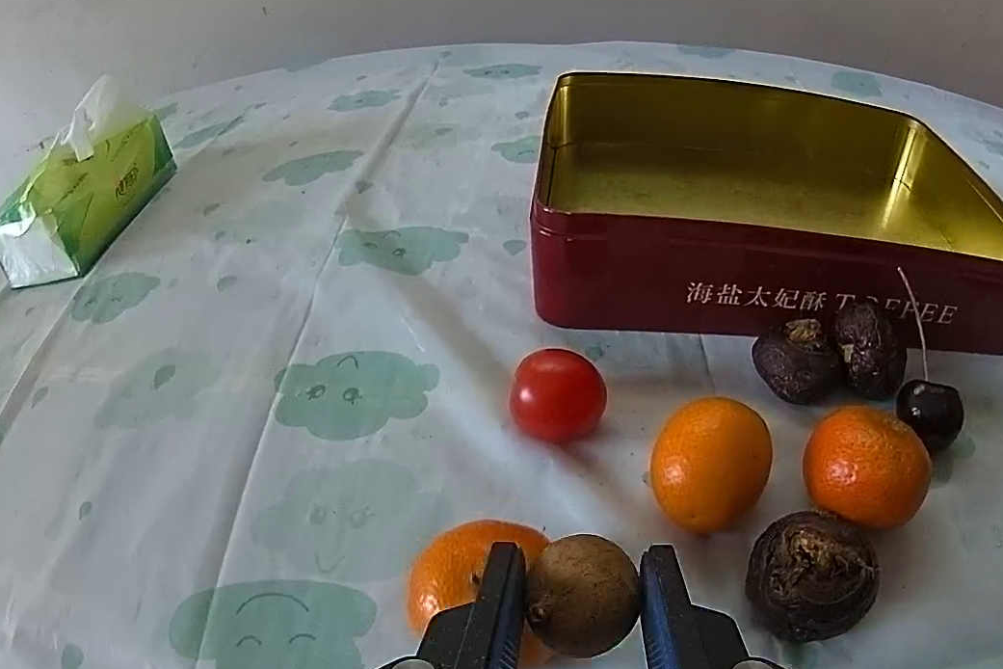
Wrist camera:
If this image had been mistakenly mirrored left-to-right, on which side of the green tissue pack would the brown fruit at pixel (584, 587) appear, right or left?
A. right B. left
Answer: B. left
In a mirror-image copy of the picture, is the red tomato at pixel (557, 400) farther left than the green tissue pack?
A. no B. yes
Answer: B. yes
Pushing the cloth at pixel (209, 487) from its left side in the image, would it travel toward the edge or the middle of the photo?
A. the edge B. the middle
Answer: B. the middle
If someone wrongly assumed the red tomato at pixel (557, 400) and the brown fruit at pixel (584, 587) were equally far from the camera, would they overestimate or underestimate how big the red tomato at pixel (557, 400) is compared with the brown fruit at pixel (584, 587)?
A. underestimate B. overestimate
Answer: A. underestimate
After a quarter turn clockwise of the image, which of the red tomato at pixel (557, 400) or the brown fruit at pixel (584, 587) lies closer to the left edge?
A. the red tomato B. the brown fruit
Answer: B. the brown fruit
